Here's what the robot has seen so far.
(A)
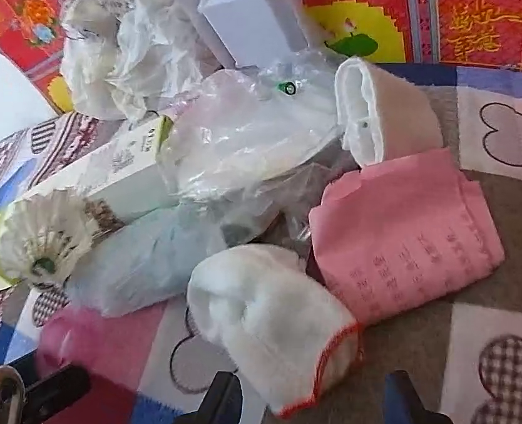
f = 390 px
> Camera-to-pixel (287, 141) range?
It's roughly 187 mm from the lens.
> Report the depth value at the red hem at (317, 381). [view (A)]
Somewhere near 134 mm.
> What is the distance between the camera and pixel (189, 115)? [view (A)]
Roughly 234 mm from the viewpoint.
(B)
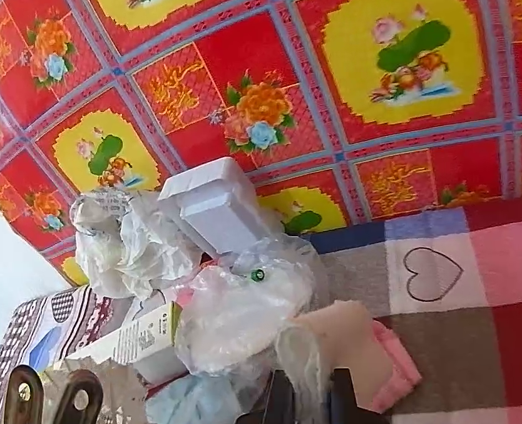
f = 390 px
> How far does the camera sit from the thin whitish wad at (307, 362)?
The camera is 114 mm from the thin whitish wad at (307, 362).
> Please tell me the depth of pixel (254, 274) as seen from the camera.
It's about 318 mm away.
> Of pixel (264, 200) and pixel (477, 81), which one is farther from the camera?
The more distant is pixel (264, 200).
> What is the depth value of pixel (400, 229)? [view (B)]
Somewhere near 326 mm.
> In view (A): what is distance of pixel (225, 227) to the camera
Looks like 189 mm.
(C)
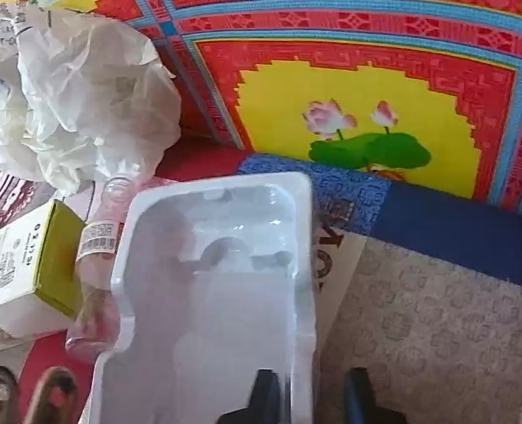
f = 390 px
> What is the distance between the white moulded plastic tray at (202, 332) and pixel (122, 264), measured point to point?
Straight line: 40 mm.
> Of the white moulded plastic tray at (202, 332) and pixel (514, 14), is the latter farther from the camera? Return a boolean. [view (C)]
False
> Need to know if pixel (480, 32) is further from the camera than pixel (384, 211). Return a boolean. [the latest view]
False
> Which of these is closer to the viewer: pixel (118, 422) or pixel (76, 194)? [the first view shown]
Pixel (118, 422) is closest.
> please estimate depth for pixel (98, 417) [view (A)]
Around 181 mm.
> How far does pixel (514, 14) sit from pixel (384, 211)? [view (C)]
approx 96 mm
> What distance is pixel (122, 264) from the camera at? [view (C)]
Roughly 130 mm from the viewpoint.
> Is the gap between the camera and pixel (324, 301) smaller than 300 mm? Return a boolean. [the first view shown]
True
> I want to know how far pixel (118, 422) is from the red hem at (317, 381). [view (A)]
Close to 118 mm.
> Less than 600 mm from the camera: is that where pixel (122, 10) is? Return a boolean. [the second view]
True
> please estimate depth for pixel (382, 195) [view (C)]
Pixel (382, 195) sits about 160 mm away.
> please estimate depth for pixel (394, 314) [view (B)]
Maybe 264 mm.
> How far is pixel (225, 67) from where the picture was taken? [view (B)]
Roughly 292 mm from the viewpoint.
